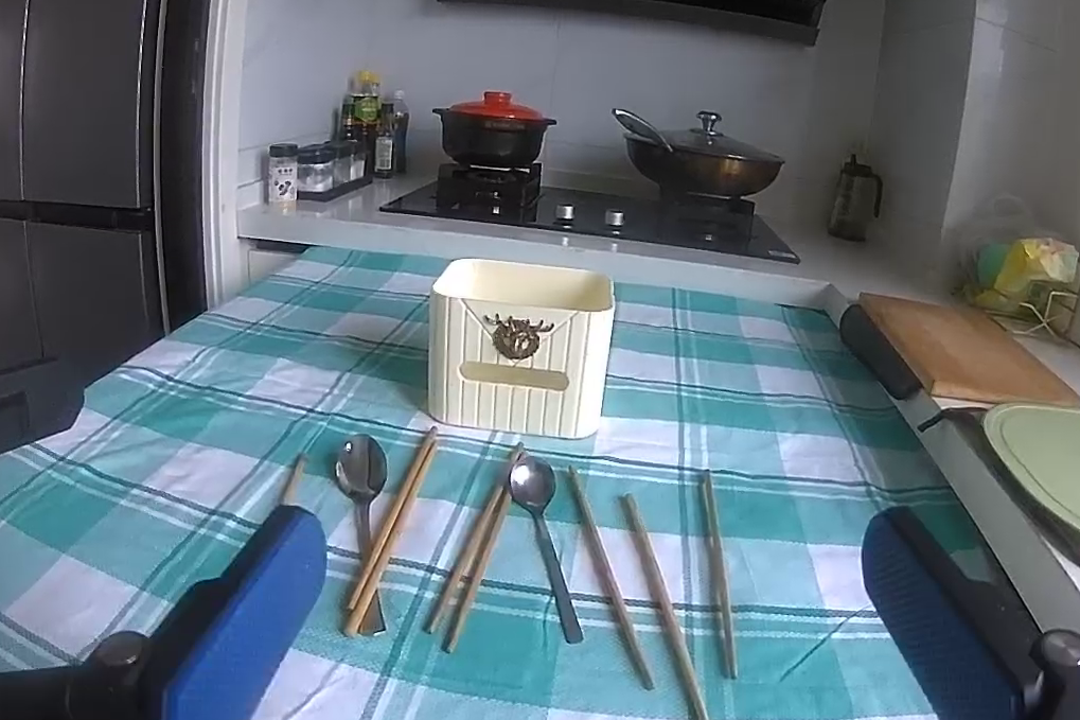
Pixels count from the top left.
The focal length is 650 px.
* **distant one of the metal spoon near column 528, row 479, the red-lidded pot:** The red-lidded pot
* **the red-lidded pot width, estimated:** 20.6 cm
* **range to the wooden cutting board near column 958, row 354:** 69.1 cm
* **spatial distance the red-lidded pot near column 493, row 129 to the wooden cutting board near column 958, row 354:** 90.8 cm
